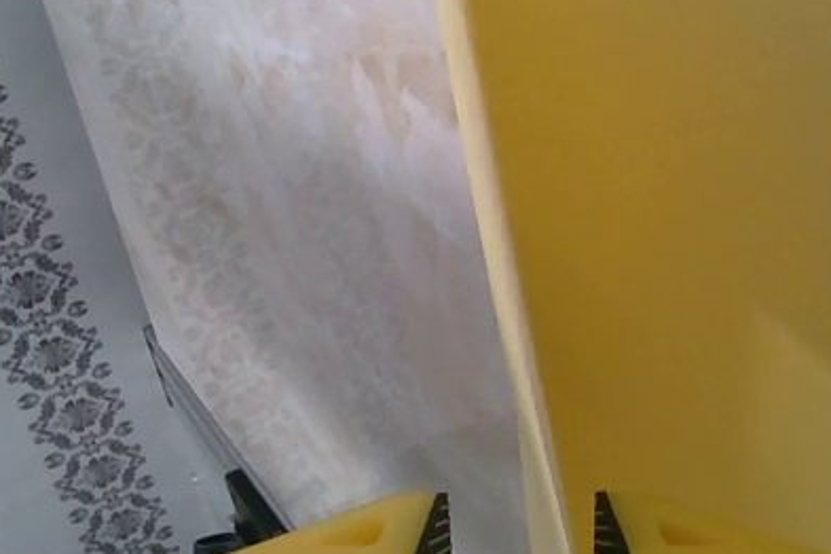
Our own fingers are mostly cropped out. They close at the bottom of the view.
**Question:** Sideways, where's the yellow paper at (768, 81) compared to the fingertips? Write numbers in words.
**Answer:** twenty-eight millimetres right

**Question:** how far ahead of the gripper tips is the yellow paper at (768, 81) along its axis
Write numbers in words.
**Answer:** twenty-four millimetres

